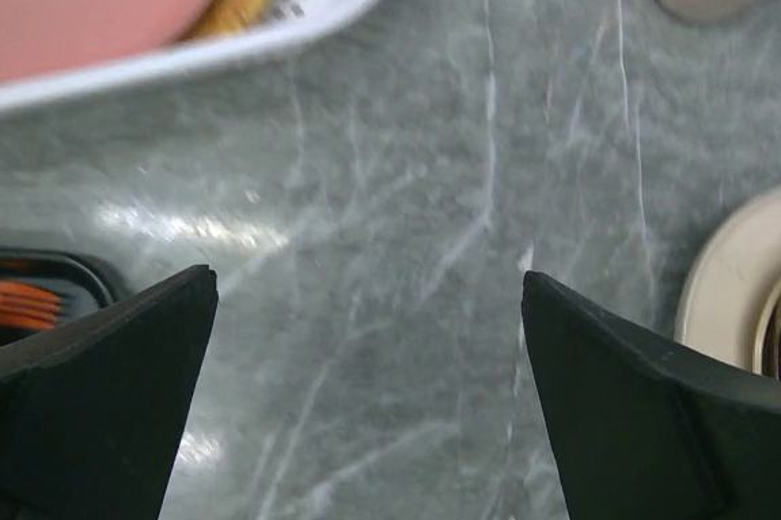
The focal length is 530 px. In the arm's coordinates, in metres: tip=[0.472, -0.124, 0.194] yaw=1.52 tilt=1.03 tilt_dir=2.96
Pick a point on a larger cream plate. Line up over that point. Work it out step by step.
Larger cream plate: at (778, 228)
Where the gripper would land: (319, 286)
Offset right in the image ≈ 0.274 m
Offset up in the image ≈ 0.039 m
Image right, in the arm's axes = (cos(yaw), sin(yaw)) = (cos(1.52), sin(1.52)) = (0.051, 0.999)
Image up, in the arm's axes = (-sin(yaw), cos(yaw)) = (-0.999, 0.051)
Move = offset right · image right + offset up · image up = 0.274 · (0.051, 0.999) + 0.039 · (-0.999, 0.051) = (-0.025, 0.276) m
New position = tip + move = (0.472, -0.124) + (-0.025, 0.276) = (0.447, 0.152) m
Length of the move = √((-0.025)² + 0.276²) = 0.277 m
Lined up before the move (within 0.02 m)? 0.277 ≥ 0.02, so no
